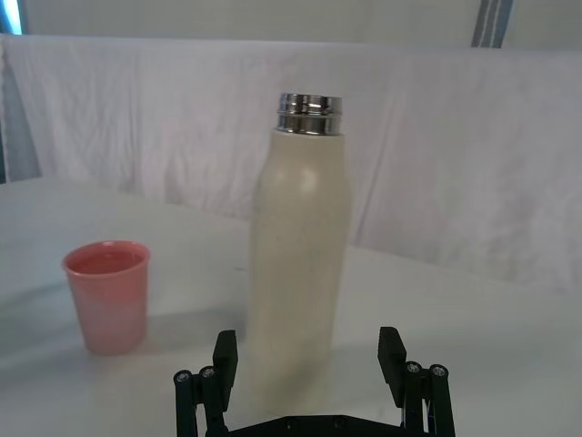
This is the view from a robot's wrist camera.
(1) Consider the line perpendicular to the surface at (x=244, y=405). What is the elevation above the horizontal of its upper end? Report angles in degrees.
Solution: 90 deg
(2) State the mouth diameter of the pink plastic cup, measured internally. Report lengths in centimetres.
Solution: 6.1 centimeters
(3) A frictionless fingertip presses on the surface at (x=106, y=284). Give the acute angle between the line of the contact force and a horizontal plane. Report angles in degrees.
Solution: 8 deg
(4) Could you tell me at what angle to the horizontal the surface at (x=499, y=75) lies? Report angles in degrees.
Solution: 88 deg
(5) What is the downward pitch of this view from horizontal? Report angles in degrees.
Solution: 19 deg
